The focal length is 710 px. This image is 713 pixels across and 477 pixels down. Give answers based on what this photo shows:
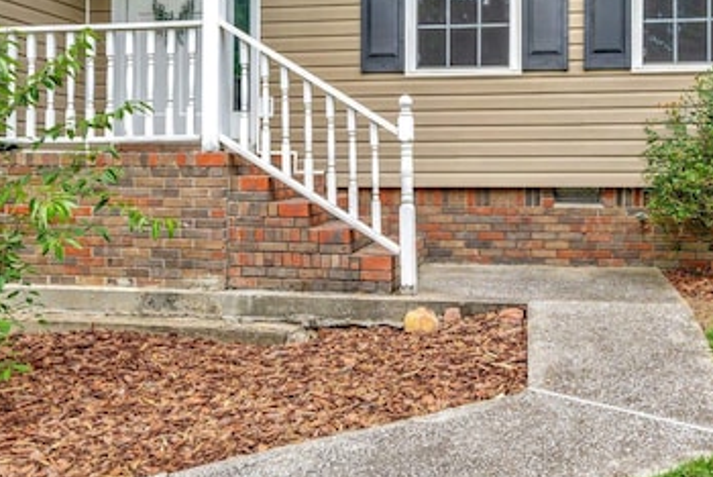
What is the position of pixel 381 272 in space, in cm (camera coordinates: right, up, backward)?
(16, -19, -426)

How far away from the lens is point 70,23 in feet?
19.2

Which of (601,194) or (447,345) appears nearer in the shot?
(447,345)

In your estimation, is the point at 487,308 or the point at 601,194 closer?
the point at 487,308

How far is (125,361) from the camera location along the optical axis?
393 cm

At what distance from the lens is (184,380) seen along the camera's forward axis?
143 inches

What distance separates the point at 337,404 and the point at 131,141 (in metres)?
2.27

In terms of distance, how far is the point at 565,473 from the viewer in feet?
7.85

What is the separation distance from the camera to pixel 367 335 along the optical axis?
408 cm

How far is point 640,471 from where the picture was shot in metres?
2.36

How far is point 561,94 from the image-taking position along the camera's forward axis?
17.4 feet

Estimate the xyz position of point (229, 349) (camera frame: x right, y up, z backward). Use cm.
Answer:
(-67, -59, -408)

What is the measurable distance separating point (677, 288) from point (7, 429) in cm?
382

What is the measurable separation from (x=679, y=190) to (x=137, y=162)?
3523 millimetres

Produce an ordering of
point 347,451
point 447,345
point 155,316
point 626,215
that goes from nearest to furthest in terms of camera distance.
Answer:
point 347,451 → point 447,345 → point 155,316 → point 626,215

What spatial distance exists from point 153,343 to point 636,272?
3.34m

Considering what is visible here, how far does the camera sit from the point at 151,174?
14.7ft

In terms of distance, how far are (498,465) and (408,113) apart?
2362 millimetres

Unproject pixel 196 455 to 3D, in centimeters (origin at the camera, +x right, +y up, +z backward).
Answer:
(-58, -80, -284)

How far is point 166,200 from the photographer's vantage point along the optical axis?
14.6ft

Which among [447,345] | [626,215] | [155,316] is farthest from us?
[626,215]

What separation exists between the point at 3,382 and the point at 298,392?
1.36 m

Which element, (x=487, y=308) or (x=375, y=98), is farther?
(x=375, y=98)
